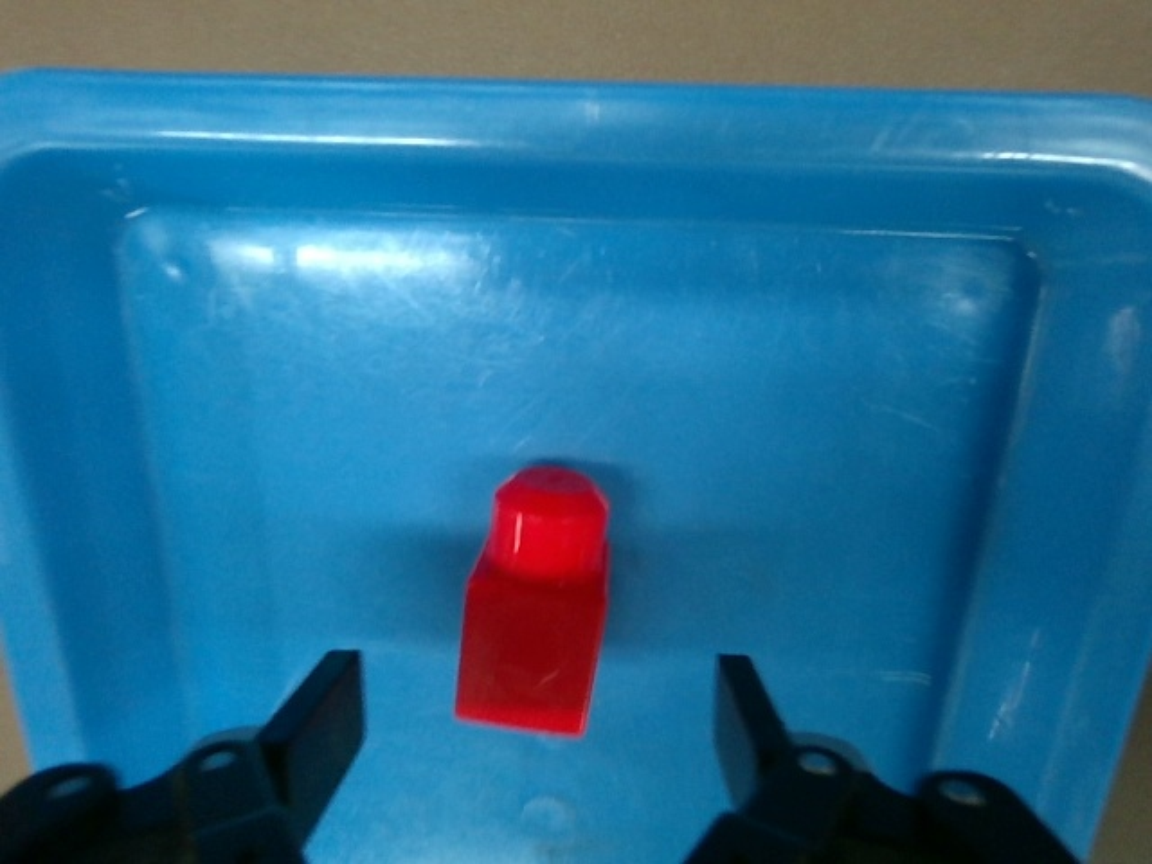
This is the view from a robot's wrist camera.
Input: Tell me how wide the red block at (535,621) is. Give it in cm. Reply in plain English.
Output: I'd say 3.1 centimetres.
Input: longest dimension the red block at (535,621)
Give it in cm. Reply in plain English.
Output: I'd guess 6.1 centimetres.
